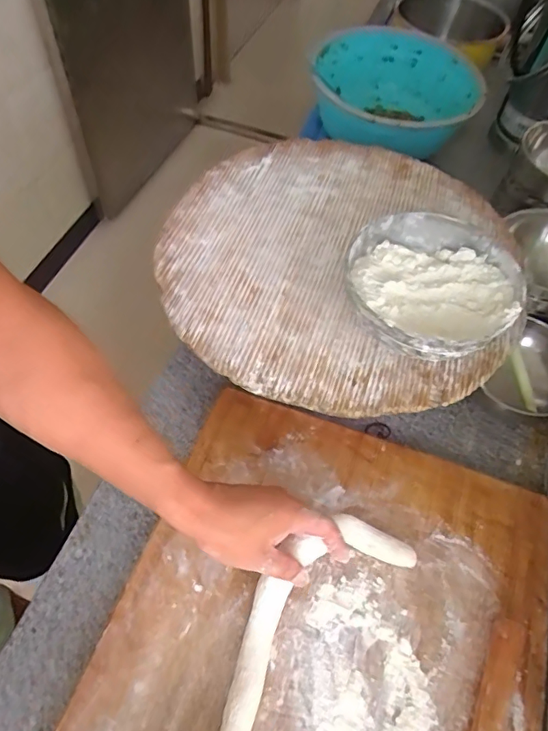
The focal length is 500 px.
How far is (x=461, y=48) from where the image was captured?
956 mm

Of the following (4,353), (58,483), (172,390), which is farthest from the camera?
(58,483)

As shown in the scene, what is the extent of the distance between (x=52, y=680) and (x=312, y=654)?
240 millimetres

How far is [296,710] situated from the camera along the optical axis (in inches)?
17.22

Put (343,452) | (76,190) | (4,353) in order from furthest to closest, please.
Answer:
1. (76,190)
2. (343,452)
3. (4,353)

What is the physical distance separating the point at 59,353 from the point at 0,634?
0.598 m

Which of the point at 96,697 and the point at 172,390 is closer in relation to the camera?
the point at 96,697

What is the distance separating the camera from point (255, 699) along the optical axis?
422 millimetres

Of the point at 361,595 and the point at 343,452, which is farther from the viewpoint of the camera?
the point at 343,452

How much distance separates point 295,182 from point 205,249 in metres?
0.171

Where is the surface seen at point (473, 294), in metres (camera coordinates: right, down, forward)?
(0.198, -0.071, 0.499)

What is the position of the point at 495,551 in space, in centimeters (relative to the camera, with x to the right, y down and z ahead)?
(22.9, 19.3, 51.9)

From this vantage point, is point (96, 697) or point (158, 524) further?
point (158, 524)

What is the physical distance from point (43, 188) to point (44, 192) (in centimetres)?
1.2

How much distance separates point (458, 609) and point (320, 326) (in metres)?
0.311

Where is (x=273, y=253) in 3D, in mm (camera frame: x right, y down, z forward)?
(0, -134, 604)

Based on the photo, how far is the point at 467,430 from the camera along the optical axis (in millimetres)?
618

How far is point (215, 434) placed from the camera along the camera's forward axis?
22.52 inches

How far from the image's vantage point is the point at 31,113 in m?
1.384

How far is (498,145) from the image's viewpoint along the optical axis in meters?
0.895

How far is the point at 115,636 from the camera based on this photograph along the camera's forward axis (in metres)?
0.460

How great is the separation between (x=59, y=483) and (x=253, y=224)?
1.584 feet

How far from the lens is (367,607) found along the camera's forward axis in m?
0.482
